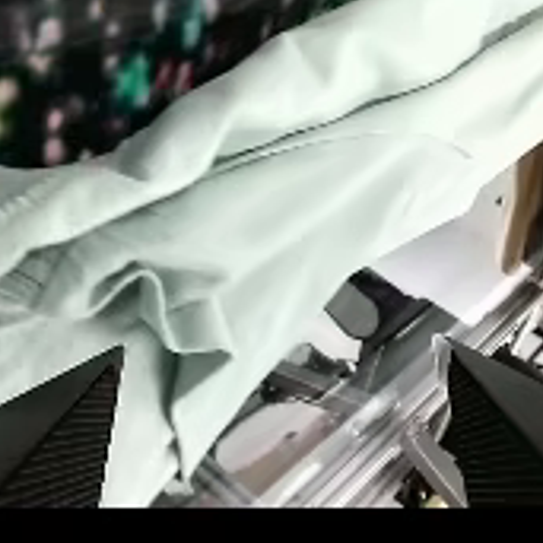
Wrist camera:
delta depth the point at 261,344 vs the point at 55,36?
Depth difference is 4.7 inches.
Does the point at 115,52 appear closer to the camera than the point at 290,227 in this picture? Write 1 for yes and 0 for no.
1
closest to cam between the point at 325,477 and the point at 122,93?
The point at 122,93 is the nearer one.
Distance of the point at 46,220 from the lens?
7.8 inches, roughly.
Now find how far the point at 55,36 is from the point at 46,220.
Roughly 1.9 inches in a straight line.
